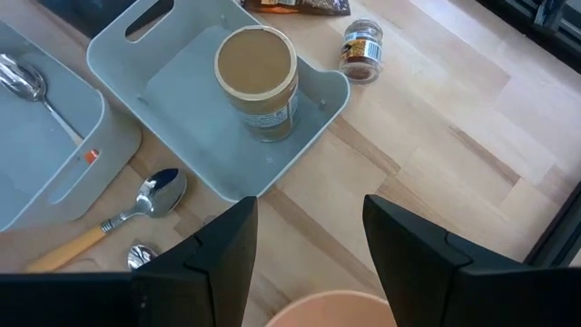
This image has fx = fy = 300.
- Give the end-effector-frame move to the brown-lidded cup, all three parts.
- Left by 3.3 cm, then up by 3.7 cm, then forward by 11.5 cm.
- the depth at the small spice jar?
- ~28.7 cm.
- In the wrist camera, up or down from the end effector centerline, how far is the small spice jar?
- Up by 5.8 cm.
